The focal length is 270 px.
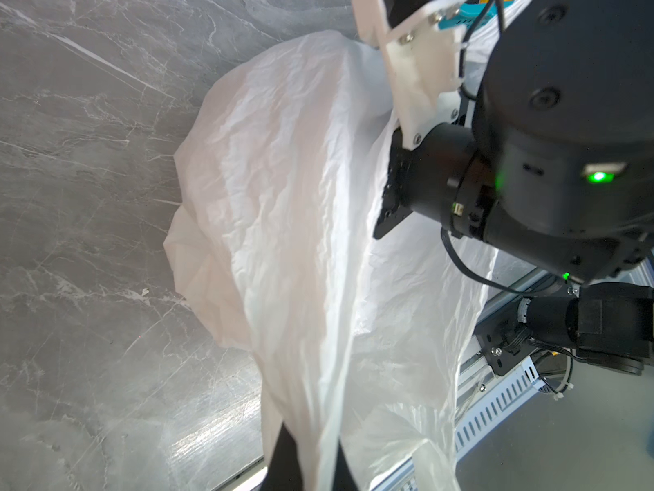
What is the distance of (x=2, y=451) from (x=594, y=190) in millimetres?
422

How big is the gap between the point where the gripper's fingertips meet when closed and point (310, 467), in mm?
29

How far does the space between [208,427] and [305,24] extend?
48.2 cm

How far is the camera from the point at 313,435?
0.076 meters

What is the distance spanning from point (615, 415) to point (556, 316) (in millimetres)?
243

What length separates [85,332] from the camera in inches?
9.84

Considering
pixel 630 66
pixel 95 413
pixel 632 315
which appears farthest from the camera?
pixel 632 315

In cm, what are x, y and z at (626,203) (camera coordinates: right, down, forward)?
(8.7, -1.2, 8.6)

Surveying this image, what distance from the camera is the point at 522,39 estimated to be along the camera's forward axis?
0.097m

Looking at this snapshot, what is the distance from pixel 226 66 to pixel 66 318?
1.026 feet

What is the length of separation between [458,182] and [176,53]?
349 millimetres

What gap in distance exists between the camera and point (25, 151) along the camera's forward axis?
0.251m

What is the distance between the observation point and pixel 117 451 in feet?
0.811

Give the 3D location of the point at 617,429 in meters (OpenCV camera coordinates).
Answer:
(0.453, 0.268, 0.466)

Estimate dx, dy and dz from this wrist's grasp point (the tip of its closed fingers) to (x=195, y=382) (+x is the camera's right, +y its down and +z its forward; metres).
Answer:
(-0.129, 0.083, 0.180)

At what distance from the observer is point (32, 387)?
23.2cm

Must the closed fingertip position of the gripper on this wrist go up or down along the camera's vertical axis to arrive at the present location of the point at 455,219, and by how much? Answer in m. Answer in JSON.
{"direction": "up", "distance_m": 0.063}

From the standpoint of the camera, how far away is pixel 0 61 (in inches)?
9.98

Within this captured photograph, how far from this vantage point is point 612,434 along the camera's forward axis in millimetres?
460

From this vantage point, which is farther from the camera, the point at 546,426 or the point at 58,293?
the point at 546,426

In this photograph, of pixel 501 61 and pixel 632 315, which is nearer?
pixel 501 61

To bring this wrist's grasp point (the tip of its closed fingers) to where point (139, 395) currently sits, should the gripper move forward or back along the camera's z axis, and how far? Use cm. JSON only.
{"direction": "forward", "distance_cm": 16.3}

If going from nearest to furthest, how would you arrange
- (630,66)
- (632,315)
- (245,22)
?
(630,66) → (632,315) → (245,22)

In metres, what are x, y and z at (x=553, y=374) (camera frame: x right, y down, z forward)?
(0.334, 0.178, 0.433)

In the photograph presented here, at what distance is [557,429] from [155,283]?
1.879 feet

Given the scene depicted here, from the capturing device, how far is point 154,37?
0.308 metres

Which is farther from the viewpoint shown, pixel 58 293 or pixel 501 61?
pixel 58 293
